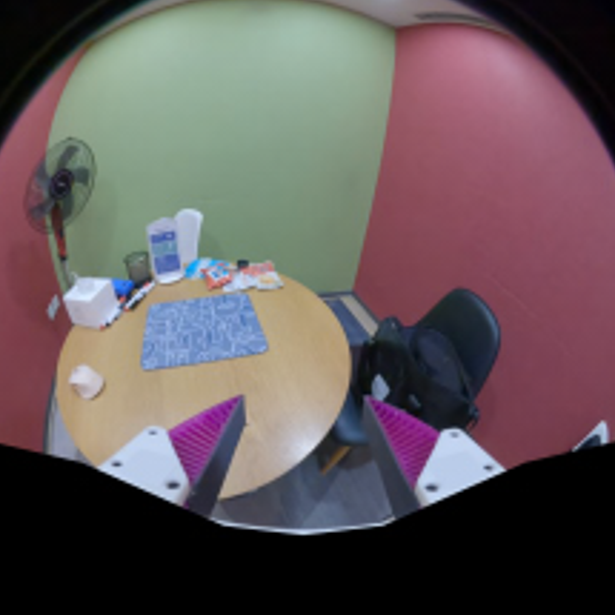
Q1. Checking: how far is the grey-blue patterned mat at <204, 333> from my camera right now? Round it.
A1. 22 in.

Q2. Camera-to-bottle at <164, 258> range? Round it.
A2. 27 in.

Q3. Determine whether the round wooden table at <150, 410> or the white box at <92, 298> is closer to the camera.
A3. The round wooden table.

